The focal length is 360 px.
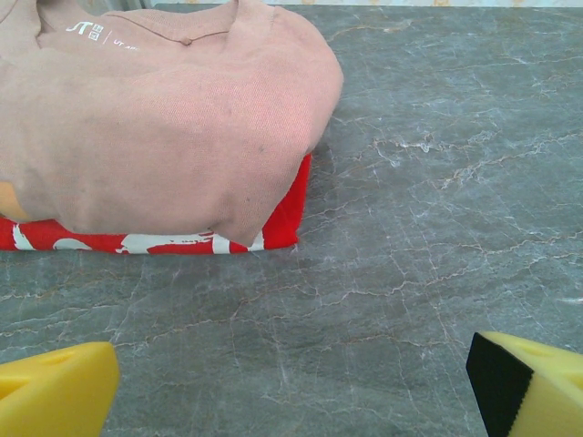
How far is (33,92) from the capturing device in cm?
16.6

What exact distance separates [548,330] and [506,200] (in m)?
0.07

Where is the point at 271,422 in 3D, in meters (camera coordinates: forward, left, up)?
(0.141, 0.006, -0.081)

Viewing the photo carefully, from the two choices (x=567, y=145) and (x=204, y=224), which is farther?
(x=567, y=145)

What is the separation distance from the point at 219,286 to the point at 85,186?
0.250ft

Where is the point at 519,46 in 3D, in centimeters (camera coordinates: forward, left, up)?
(29.7, -19.5, 14.5)

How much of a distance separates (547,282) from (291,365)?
127mm

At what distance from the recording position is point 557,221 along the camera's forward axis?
0.19 meters

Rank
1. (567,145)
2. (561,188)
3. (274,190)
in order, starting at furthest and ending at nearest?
(567,145), (561,188), (274,190)

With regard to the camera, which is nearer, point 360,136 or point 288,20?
point 288,20

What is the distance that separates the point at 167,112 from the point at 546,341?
0.19m

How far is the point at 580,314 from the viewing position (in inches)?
6.19

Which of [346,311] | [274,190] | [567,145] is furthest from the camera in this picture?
[567,145]

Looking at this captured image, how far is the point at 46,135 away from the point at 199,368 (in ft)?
0.39

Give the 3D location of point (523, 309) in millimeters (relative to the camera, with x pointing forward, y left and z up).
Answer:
(161, -107, -41)

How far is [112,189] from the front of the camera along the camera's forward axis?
151 mm

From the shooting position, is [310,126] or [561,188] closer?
[310,126]

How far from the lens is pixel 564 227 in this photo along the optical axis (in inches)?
7.31

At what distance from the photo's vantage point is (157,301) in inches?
7.00

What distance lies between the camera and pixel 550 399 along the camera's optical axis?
0.215 feet

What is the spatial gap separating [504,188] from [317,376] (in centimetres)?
15.0

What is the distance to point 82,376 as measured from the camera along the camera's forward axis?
83 millimetres

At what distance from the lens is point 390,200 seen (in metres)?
0.21
